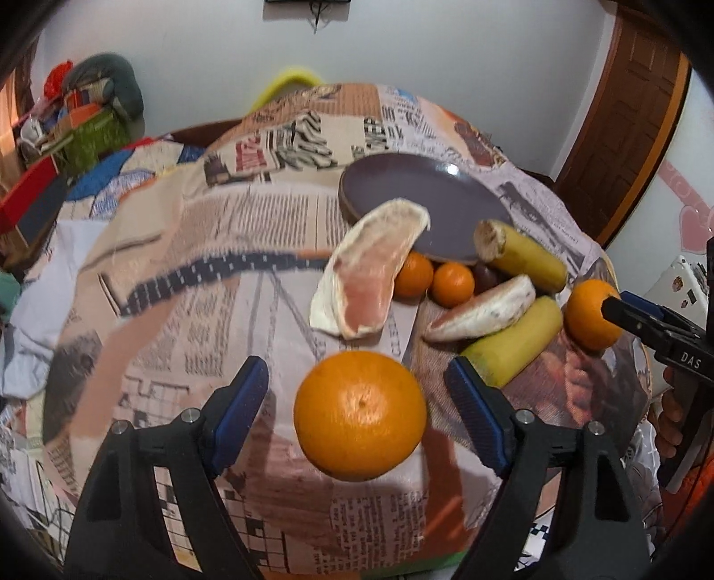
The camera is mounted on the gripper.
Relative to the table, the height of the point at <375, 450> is 0.035 m.
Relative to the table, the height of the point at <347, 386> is 0.040 m.
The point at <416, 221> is 0.039 m above the table.
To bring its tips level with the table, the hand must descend 0.028 m.
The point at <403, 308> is 0.000 m above the table.
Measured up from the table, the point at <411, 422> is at 0.035 m.
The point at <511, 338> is 0.028 m above the table.
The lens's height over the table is 0.150 m.
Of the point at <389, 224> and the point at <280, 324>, the point at <280, 324> is lower.
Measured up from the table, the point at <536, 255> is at 0.041 m.
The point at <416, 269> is 0.020 m above the table.
